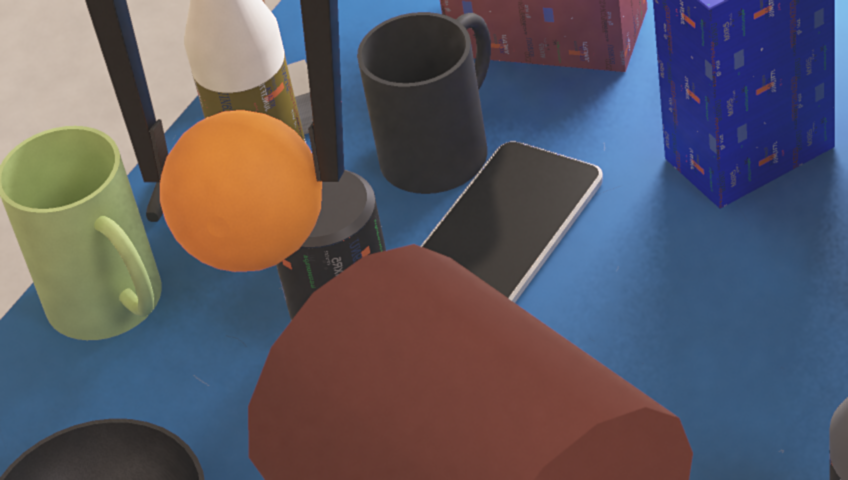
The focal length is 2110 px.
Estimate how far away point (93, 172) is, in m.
1.346
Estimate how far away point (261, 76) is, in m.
1.323
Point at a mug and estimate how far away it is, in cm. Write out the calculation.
Position in the image: (84, 238)
Endpoints: (45, 131), (113, 335)
Size in pixels = sqrt((113 - 45)^2 + (335 - 131)^2) = 215 px
True size: about 13.7 cm
Depth = focal length * true size / size in pixels = 2110 * 13.7 / 215 = 134.5 cm
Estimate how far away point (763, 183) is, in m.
1.362
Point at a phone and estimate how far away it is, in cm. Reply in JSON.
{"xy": [514, 215], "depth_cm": 136.5}
